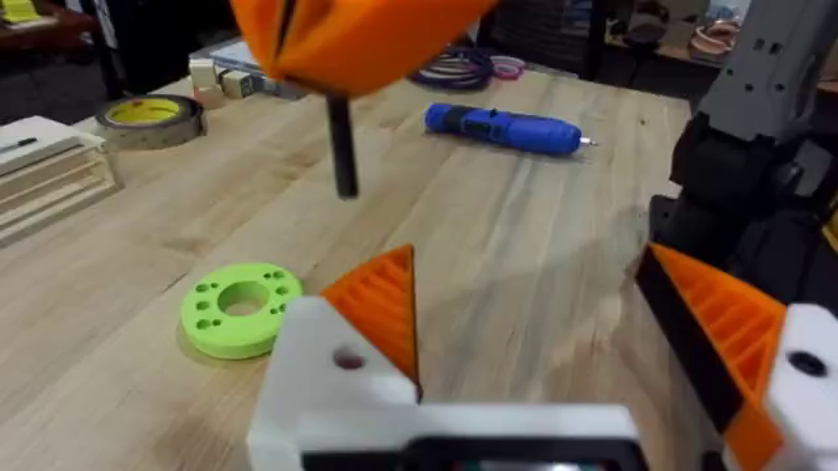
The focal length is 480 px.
sensor-to-screwdriver at (x=540, y=135) distance	0.607m
longest extent of the screwdriver at (x=540, y=135)	0.243m
the screwdriver at (x=540, y=135) breadth	0.041m
